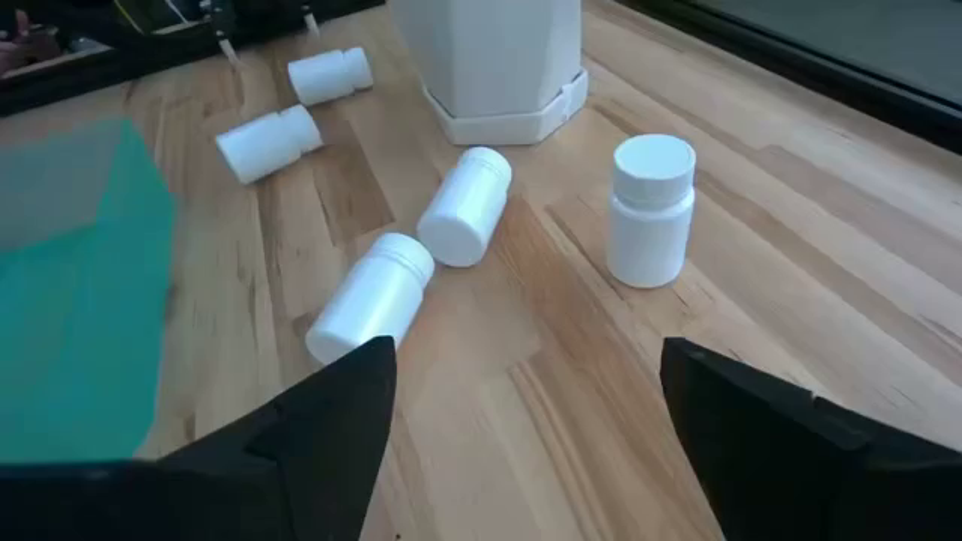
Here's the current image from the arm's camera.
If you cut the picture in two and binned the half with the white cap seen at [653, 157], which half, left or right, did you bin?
Right
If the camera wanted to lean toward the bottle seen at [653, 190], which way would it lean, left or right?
Right
